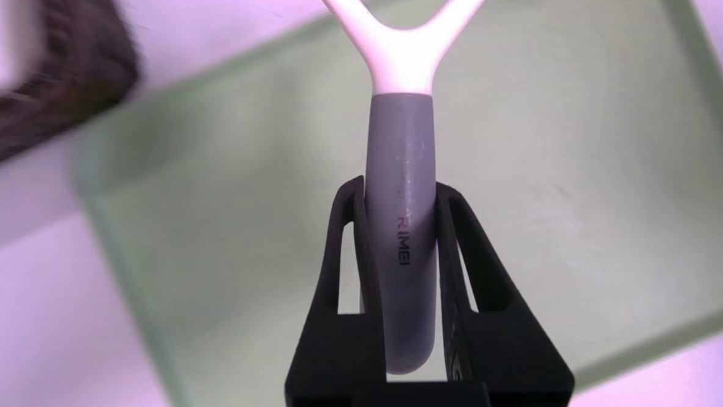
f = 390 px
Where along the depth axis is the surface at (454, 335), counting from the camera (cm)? 7.9
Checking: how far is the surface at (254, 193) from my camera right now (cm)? 24.8
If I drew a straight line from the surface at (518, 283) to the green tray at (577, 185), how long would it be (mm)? 71
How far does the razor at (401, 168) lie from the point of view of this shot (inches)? 4.3
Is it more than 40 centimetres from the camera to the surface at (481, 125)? no
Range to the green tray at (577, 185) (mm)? 238
